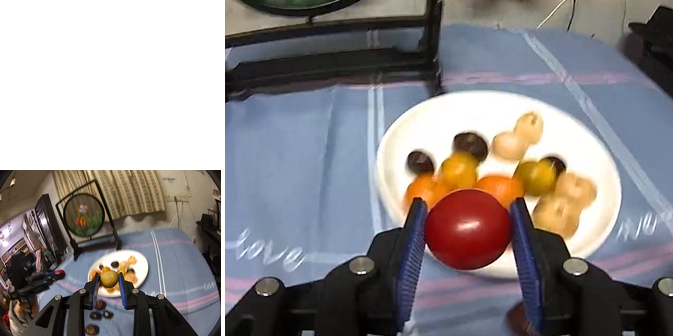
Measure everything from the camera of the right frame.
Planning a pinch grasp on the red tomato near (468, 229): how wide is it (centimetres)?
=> The red tomato near (468, 229): about 3.1 cm.
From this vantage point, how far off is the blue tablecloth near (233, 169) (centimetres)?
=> 29.2 cm from the camera.
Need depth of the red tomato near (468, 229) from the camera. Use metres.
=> Approximately 0.105 m.
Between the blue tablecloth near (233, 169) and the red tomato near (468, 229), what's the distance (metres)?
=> It's about 0.327 m.
